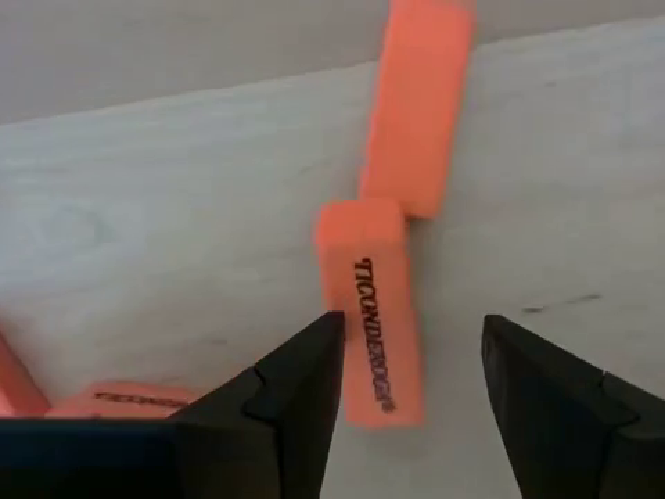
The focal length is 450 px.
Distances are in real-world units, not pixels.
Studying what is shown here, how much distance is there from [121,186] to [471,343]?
0.106 m

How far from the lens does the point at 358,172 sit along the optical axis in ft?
0.402

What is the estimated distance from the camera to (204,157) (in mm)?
125

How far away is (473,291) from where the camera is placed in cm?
12.3

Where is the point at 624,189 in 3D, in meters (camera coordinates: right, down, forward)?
(0.081, -0.017, 0.118)

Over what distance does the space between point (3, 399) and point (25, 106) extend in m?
0.077

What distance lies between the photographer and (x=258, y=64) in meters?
0.122

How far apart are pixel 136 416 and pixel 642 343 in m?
0.139

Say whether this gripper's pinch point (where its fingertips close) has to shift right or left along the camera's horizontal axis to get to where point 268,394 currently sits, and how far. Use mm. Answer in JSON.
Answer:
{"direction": "left", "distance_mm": 29}

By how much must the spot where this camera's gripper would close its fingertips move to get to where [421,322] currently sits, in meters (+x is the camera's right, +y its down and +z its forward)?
(0.006, 0.000, 0.017)

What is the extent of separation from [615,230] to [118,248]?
0.455 ft

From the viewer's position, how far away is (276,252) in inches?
4.95

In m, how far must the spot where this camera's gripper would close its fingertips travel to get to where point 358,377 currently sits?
0.019

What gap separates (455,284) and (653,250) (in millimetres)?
57

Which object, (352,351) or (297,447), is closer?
(297,447)

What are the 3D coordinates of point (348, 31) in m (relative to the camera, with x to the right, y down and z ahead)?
(0.004, -0.058, 0.120)

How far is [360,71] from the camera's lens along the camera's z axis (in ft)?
0.394

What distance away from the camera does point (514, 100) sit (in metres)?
0.118

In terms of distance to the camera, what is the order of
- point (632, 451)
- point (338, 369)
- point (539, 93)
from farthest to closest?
point (539, 93) > point (338, 369) > point (632, 451)

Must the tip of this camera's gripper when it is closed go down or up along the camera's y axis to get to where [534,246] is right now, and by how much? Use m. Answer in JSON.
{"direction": "up", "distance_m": 0.021}

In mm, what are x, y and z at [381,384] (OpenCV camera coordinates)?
(13, 35, 115)

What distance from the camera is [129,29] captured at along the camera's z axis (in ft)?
0.404

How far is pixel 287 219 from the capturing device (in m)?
0.125

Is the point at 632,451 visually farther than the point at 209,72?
No

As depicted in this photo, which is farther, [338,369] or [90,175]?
[90,175]

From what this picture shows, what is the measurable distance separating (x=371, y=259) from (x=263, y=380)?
0.146 ft

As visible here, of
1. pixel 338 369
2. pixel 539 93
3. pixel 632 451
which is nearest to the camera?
pixel 632 451
